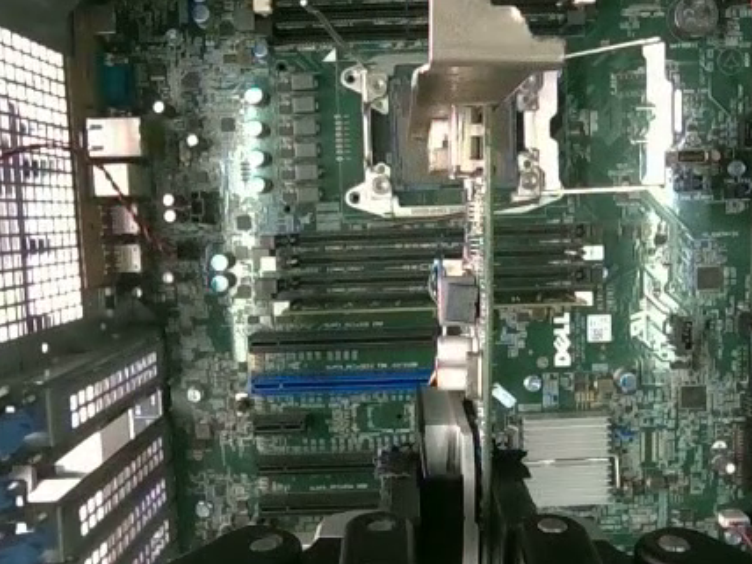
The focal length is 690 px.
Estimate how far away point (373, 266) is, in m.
0.329
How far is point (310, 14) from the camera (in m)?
0.318
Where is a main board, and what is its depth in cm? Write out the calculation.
Location: (297, 273)
Edge pixels: (160, 239), (751, 239)
Apparent size = 751 - 160 = 591 px
Real size ≈ 28.1 cm
Depth = focal length × real size / apparent size = 690 × 28.1 / 591 = 32.8 cm
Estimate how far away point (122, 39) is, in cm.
32.1
